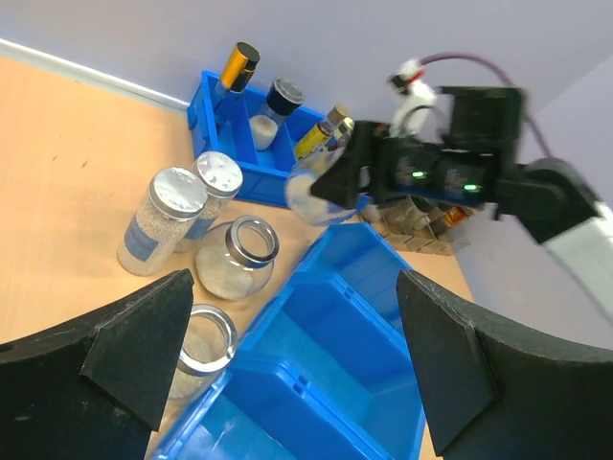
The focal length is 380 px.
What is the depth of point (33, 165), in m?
0.456
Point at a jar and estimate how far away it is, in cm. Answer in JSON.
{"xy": [235, 258], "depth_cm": 45.1}
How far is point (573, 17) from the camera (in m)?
0.697
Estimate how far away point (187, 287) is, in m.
0.146
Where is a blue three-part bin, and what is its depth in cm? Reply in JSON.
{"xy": [305, 411], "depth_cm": 39.5}
